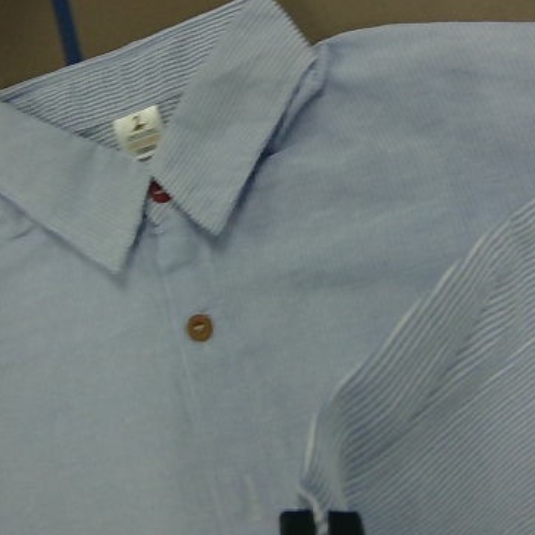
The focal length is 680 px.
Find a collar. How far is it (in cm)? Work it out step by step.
Position in the image: (235, 65)
Edge pixels: (10, 200), (322, 78)
Span in pixels = sqrt((322 - 10)^2 + (200 - 78)^2) = 335 px
Actual span: about 17.4 cm
Depth = focal length * actual span / span in pixels = 680 * 17.4 / 335 = 35.3 cm
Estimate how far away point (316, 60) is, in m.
0.324
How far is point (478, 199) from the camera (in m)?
0.298
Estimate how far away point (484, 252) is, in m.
0.244
